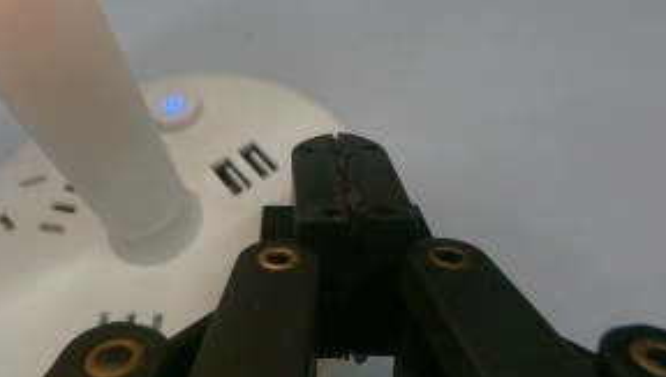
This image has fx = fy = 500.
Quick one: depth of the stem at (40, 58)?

70 mm

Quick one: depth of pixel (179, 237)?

117 mm

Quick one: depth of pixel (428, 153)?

171 mm

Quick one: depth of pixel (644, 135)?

171 mm

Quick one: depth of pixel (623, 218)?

154 mm

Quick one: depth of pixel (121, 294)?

113 mm

